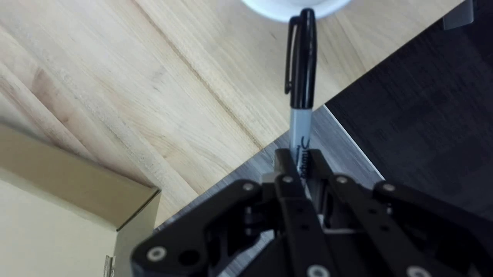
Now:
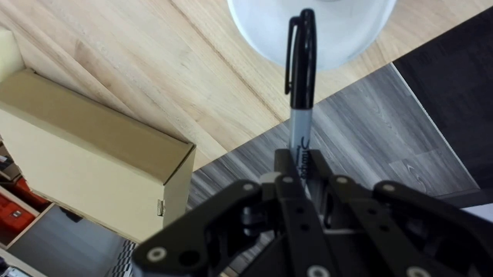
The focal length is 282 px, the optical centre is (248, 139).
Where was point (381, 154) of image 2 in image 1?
hidden
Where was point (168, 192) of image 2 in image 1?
[121, 243]
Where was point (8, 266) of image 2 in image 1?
out of view
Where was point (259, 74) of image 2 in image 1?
[237, 93]
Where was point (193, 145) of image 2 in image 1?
[158, 190]
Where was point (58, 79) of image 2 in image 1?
[6, 117]
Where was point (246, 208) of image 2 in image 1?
on the gripper
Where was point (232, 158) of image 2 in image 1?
hidden
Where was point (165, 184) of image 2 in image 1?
[118, 229]
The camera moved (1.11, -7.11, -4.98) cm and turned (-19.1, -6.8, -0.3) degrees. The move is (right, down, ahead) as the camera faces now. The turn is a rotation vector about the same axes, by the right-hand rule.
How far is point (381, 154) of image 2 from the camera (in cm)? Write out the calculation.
Match in image 1: hidden, so can't triangulate
Depth: about 138.7 cm
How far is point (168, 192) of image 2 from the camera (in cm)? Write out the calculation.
Match in image 1: (121, 243)
Lens distortion: small
Corrected for the turn = (121, 243) rotated by (19.1, 6.8, 0.3) degrees = (166, 142)
Shift in y = 142 - 192 = -50 px
Pixels from centre = 142 - 139 = 3 px
Depth = (focal length * move down - pixels from centre * move ahead) / shift = (282 * (-7.11) - 3 * (-4.98)) / (-50) = (-2005.02 - (-14.94)) / (-50) = -1990.08 / (-50) = 39.8 cm
